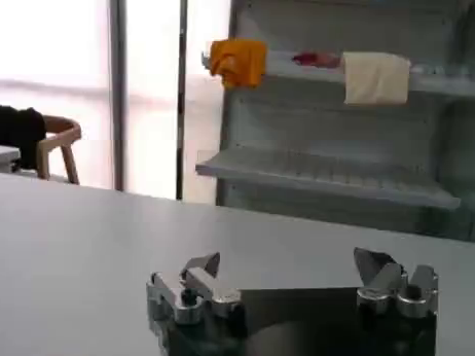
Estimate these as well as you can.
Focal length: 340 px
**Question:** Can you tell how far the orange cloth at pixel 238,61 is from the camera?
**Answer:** I'd say 108.3cm.

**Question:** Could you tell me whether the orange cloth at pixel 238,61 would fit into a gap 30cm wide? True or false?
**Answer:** True.

